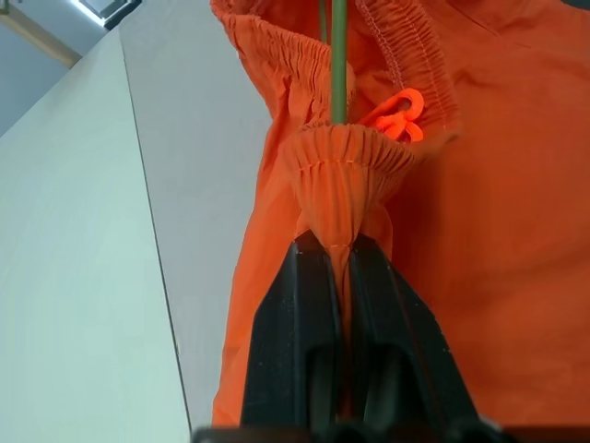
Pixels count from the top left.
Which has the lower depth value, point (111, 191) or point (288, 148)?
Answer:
point (288, 148)
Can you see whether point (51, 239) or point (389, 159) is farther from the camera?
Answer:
point (51, 239)
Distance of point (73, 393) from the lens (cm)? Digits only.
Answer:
33.5
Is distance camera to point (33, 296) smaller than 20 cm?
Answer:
no
